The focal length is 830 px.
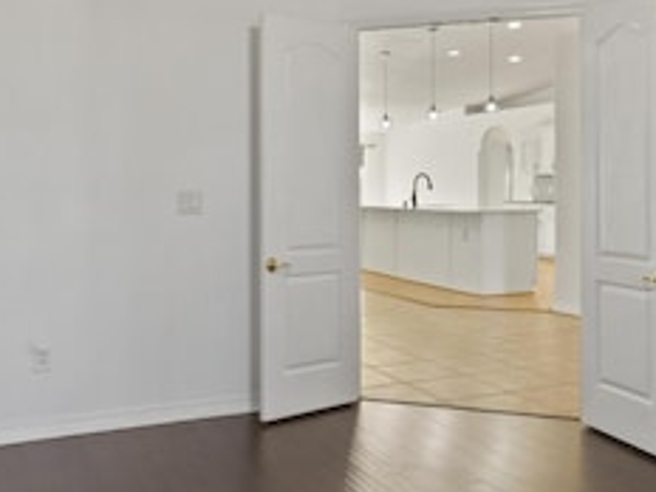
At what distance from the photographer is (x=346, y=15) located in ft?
15.7

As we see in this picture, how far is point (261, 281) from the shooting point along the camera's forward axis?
453 centimetres

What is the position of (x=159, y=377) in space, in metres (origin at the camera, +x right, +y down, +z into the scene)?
(-0.89, 0.67, 4.50)

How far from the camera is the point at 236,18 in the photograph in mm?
4556

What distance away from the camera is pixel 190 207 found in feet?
14.8

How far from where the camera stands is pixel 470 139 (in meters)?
15.5

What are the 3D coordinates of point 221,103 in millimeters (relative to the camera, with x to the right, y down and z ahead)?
(-585, -807, 4563)

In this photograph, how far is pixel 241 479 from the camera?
3.73m

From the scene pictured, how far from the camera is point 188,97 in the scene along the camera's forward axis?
14.7 feet

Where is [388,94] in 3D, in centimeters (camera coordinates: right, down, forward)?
(110, -275, 1465)

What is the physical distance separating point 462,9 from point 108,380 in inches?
109

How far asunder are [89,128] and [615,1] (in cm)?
274

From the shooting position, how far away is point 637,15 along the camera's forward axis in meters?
3.91

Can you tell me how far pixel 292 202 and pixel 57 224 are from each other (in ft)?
4.01

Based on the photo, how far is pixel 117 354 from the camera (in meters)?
4.38

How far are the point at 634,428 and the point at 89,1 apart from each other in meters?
3.45

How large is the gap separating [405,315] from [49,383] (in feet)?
14.8

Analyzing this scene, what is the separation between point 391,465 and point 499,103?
10726mm
